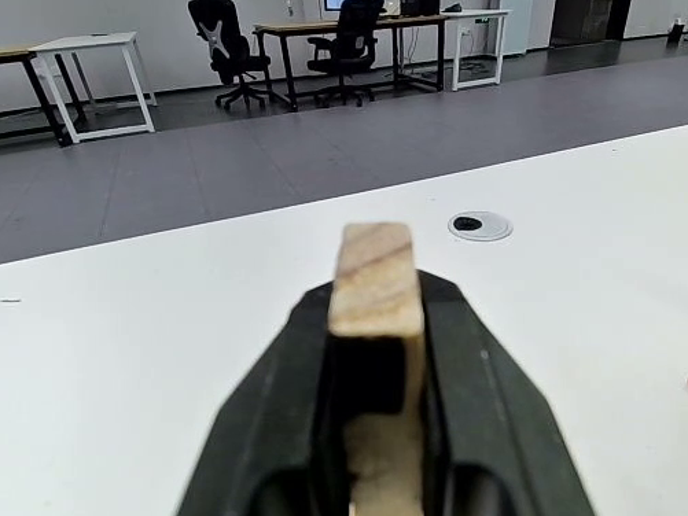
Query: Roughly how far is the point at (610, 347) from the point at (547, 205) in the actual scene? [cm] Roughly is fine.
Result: 20 cm.
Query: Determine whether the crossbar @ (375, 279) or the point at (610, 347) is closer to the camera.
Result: The crossbar @ (375, 279).
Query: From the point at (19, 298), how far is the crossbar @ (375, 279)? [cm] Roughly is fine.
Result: 37 cm.
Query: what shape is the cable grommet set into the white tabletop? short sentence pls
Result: The grommet looks like a flat oval from this angle.
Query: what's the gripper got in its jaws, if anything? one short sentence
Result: It's holding a light-coloured wooden piece between its black jaws.
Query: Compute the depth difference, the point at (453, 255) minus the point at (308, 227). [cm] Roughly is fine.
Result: -6 cm.
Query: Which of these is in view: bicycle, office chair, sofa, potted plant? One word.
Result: Chair
